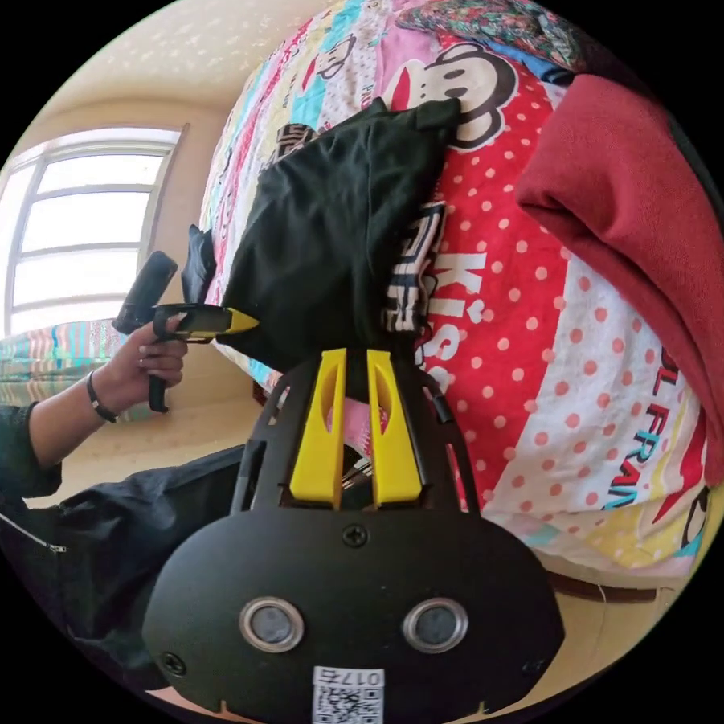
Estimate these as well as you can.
Measured in 3D, the distance from the spot at 431,441 to the spot at 554,385 is 8.5 cm.
From the spot at 366,200 to the spot at 439,198 it is 6.0 cm.
Of the spot at 296,407 and the spot at 173,443, the lower depth value goes to the spot at 296,407.
The distance between the lens and the spot at 431,441 is 7.4 cm.
Along the depth axis, the spot at 439,198 lies beyond the spot at 273,436 by 6.4 cm.
